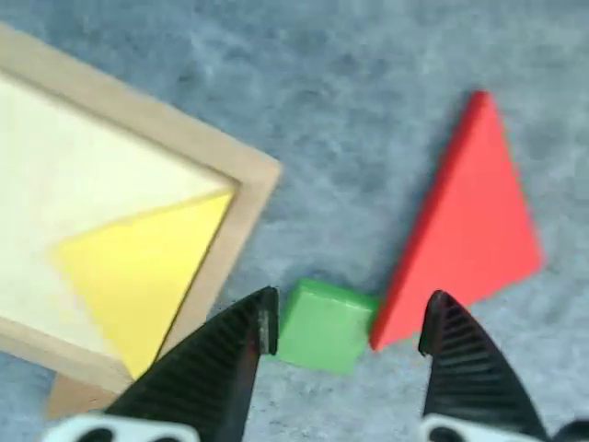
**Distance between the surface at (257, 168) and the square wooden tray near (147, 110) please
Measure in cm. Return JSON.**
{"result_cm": 3.8}

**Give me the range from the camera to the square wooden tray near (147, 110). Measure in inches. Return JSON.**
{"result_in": 5.1}

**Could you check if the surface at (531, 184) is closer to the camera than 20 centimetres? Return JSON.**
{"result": true}

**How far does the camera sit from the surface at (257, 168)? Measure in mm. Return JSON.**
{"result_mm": 135}

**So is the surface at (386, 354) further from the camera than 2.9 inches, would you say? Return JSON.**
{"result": true}

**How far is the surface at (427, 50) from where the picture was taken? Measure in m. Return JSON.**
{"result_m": 0.127}

